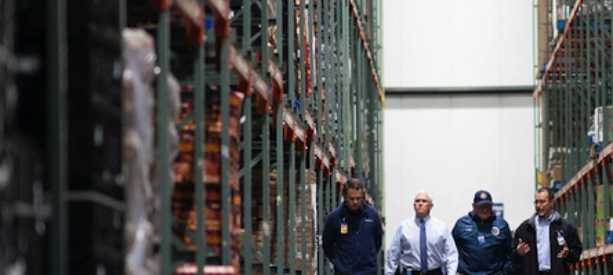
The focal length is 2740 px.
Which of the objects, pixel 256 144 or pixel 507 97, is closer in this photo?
pixel 256 144

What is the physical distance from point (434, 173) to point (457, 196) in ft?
2.45

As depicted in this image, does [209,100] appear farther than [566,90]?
No

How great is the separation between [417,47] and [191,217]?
4246cm

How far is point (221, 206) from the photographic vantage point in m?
16.3

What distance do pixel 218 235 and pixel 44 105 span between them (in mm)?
7050

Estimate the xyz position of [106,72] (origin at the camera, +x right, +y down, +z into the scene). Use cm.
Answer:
(-74, -24, 1017)

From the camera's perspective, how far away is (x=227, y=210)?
16.3m

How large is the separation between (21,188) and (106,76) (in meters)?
1.76

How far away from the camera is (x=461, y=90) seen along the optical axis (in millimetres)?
57501

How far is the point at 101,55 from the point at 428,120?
47.4 metres

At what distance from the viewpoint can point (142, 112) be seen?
38.5 feet

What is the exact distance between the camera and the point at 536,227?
99.6 ft

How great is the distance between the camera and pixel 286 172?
1100 inches

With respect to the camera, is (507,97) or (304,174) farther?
(507,97)

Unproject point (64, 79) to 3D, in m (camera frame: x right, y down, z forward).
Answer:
(-0.81, -0.19, 9.17)

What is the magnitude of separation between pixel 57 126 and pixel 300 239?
17.3m

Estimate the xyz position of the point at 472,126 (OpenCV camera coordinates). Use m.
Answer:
(3.47, -0.23, 57.19)

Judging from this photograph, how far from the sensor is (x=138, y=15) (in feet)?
44.6

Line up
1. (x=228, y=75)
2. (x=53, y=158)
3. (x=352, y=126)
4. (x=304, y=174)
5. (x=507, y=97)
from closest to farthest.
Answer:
1. (x=53, y=158)
2. (x=228, y=75)
3. (x=304, y=174)
4. (x=352, y=126)
5. (x=507, y=97)

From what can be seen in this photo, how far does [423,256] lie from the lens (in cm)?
2788

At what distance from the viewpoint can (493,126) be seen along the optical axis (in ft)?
188

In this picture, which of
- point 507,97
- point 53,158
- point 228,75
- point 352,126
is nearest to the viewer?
point 53,158
